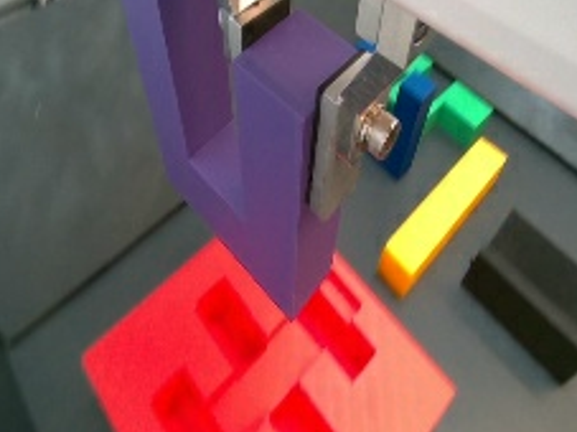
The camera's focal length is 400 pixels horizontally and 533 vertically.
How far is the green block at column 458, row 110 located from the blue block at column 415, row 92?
5.3 inches.

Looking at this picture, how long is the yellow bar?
7.9 inches.

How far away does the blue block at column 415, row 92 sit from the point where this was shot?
17.4 inches.

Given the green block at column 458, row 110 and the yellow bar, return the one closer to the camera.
The yellow bar.

